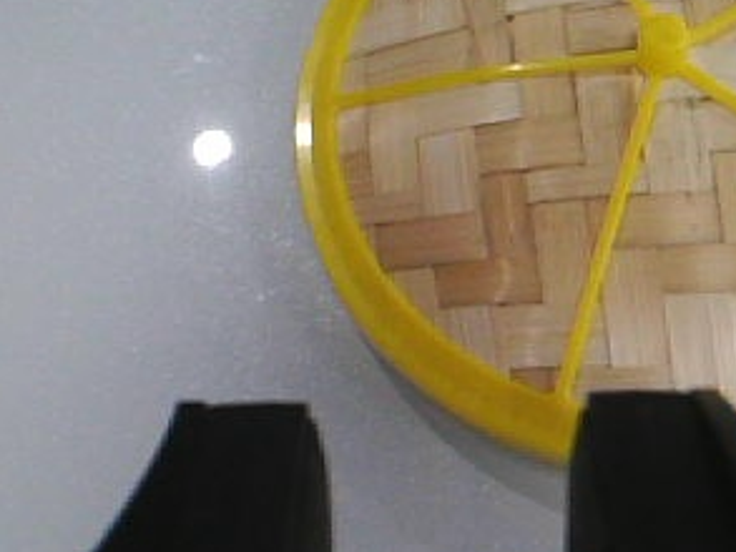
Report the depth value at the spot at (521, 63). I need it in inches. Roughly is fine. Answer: approximately 14 inches
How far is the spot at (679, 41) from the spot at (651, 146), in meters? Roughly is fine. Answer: approximately 0.03 meters
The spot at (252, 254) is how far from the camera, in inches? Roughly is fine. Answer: approximately 15 inches
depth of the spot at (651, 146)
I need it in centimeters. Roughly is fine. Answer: approximately 33 centimeters
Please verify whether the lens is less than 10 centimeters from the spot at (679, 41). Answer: no
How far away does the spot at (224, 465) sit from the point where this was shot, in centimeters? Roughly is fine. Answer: approximately 10 centimeters
